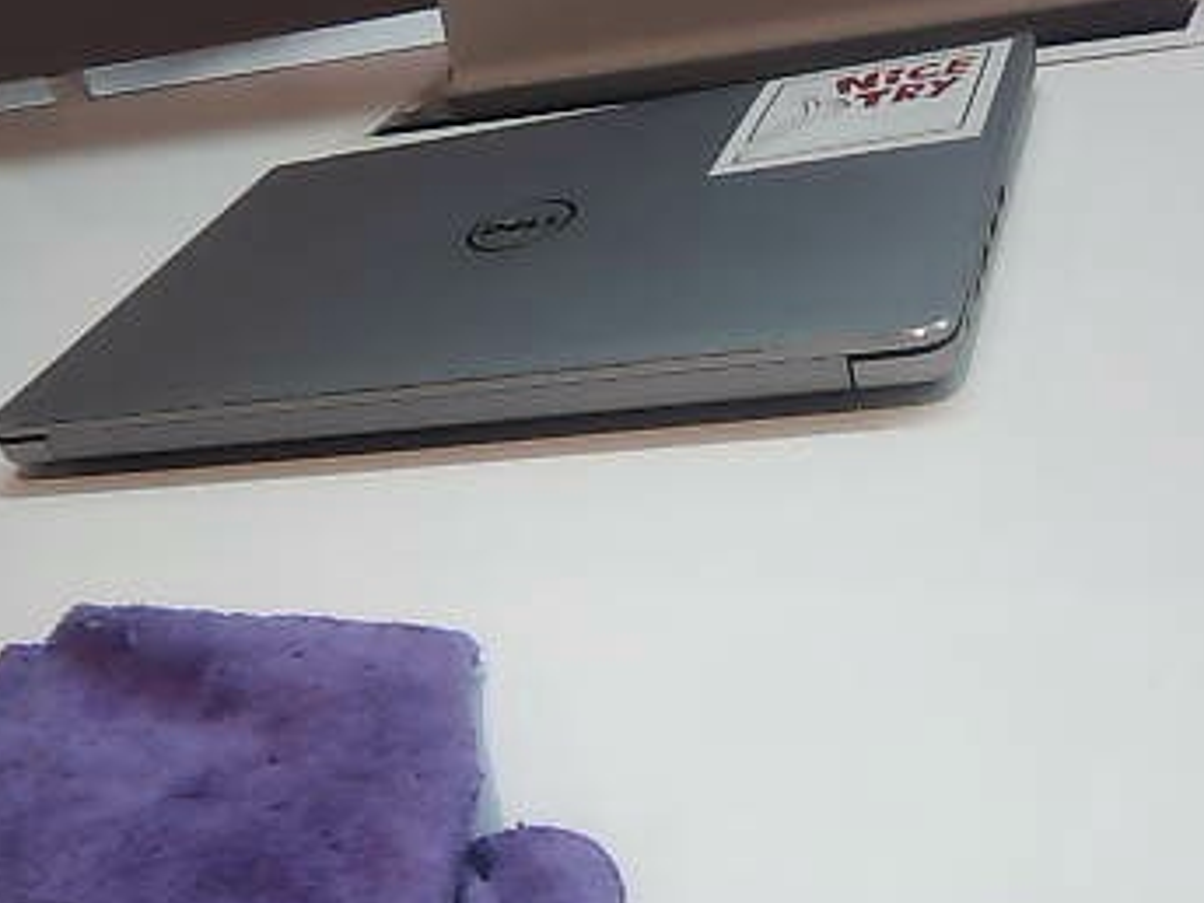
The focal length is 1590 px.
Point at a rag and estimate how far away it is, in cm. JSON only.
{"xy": [201, 883], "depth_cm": 28.3}
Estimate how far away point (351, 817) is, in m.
0.298
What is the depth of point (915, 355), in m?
0.417
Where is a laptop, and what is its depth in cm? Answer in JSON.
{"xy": [533, 267], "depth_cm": 52.3}
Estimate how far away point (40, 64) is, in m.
0.968
